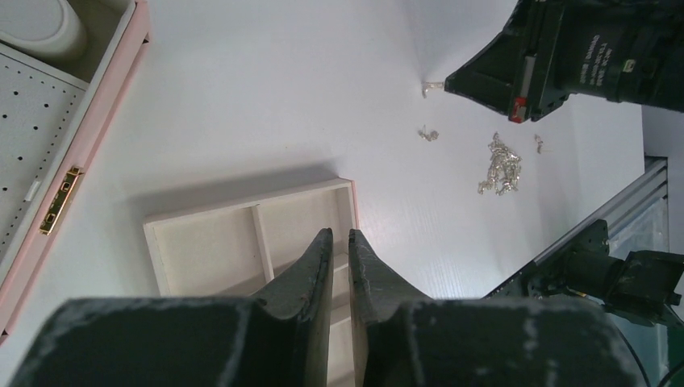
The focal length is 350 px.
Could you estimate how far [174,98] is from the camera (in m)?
0.262

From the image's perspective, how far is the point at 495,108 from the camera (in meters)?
0.296

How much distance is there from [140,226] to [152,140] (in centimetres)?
6.6

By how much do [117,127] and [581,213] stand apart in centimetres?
60.6

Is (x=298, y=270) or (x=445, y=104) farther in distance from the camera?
(x=445, y=104)

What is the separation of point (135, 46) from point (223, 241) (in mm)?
155

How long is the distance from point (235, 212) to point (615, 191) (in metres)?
0.607

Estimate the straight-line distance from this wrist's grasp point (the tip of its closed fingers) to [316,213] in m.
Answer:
0.177

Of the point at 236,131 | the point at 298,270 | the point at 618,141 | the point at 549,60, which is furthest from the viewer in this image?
the point at 618,141

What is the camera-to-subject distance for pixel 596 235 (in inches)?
21.51

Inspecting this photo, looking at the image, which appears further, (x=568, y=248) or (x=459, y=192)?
(x=568, y=248)

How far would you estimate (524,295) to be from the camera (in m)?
0.489

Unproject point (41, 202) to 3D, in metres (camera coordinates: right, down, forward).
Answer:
(-0.151, 0.004, 0.172)

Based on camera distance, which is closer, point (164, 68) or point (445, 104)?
point (164, 68)

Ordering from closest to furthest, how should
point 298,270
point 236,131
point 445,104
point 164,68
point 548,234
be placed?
point 298,270, point 164,68, point 236,131, point 445,104, point 548,234

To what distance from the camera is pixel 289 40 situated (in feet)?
0.965

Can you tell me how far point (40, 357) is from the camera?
0.031 m

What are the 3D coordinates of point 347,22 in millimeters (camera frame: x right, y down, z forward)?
(3, -157, 315)

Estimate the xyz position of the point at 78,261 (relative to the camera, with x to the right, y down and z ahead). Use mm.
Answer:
(-193, 49, 250)

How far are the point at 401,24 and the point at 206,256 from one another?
28.4 cm

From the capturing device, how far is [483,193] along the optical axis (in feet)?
1.401

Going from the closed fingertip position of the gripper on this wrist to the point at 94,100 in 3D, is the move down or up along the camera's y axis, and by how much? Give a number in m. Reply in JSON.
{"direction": "up", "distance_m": 0.066}

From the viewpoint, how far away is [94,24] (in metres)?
0.189

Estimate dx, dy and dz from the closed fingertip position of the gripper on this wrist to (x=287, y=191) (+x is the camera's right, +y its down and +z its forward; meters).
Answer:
(-0.047, -0.021, 0.152)

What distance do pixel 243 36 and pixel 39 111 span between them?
6.12 inches

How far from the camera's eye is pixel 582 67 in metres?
0.221

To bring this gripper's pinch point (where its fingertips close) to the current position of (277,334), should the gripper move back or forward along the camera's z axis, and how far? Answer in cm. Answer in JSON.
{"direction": "back", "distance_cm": 10.4}
